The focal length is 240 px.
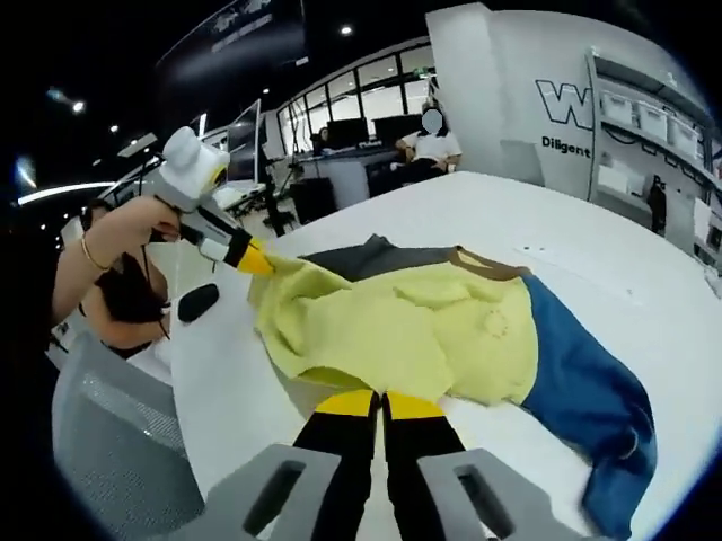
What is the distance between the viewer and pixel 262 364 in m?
0.248

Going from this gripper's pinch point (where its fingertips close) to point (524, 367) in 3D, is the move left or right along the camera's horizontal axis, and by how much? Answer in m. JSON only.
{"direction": "right", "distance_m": 0.137}

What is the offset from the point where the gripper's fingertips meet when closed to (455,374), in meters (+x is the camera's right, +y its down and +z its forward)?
(0.066, 0.033, 0.078)

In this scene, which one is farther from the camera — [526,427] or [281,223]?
[281,223]

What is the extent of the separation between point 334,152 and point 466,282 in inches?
103.17

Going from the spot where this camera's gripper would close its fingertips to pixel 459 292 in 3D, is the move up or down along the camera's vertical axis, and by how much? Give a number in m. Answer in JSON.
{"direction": "up", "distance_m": 0.043}

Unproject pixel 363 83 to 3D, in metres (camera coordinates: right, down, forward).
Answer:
(-0.184, -3.475, 3.078)

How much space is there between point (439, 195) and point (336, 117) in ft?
14.997

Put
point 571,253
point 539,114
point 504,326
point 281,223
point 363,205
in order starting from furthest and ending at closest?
1. point 539,114
2. point 281,223
3. point 363,205
4. point 571,253
5. point 504,326

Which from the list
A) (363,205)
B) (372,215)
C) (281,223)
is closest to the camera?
(372,215)

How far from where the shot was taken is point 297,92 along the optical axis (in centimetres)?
397.1

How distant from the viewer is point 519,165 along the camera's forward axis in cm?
144.4

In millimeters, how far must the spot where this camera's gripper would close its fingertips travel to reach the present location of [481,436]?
111

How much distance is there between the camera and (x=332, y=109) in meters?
3.873

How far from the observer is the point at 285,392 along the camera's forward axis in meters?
0.215

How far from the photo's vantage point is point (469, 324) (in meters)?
0.253

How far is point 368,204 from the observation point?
2.172ft

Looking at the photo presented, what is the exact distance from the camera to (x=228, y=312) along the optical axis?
13.31 inches

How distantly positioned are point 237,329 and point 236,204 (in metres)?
0.359

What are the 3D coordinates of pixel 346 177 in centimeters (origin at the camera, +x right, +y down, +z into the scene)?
(-26.0, -99.9, 209.4)

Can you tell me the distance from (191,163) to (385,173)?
81.44 inches

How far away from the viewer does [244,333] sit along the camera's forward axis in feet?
0.970

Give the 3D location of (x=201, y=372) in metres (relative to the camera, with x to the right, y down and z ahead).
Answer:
(-0.232, 0.121, 0.240)

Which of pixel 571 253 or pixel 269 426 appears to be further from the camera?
pixel 571 253

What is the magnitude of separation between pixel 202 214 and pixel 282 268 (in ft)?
0.407

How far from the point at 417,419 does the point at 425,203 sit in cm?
60.8

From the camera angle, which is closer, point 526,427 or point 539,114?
point 526,427
